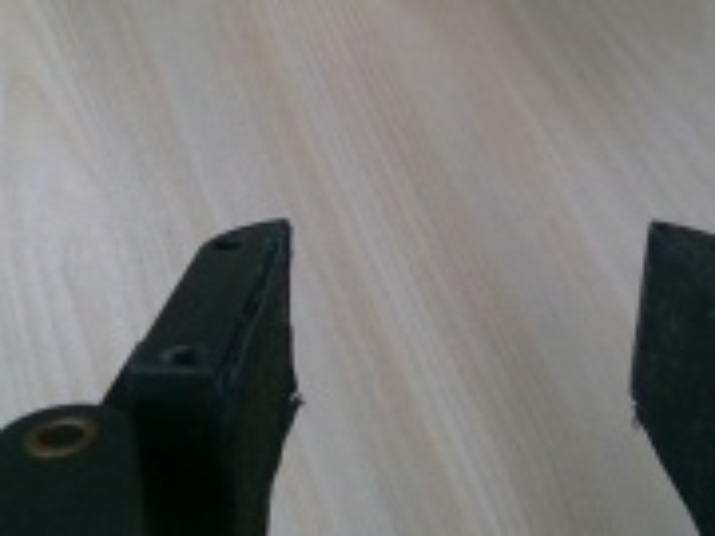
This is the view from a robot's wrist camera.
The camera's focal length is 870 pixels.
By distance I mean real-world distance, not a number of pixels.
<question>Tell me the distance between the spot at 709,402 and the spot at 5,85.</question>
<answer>Approximately 21.1 centimeters.</answer>
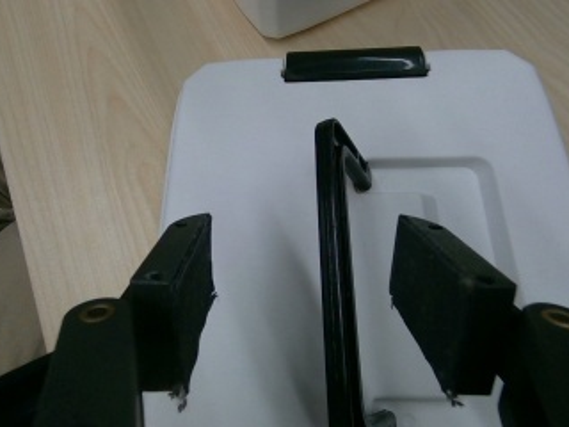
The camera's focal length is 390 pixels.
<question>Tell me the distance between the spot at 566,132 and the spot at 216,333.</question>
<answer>Approximately 20.6 centimeters.</answer>
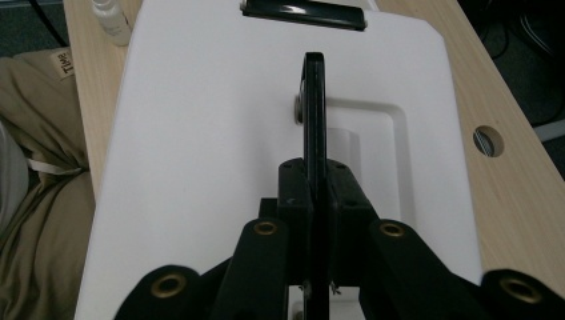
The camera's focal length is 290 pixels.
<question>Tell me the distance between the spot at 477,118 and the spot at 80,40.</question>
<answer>Approximately 55.6 centimeters.</answer>
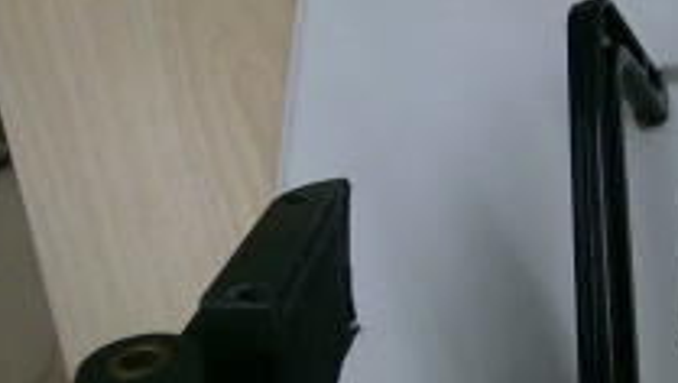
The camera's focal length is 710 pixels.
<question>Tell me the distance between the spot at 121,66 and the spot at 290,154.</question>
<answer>Approximately 7.2 centimeters.</answer>
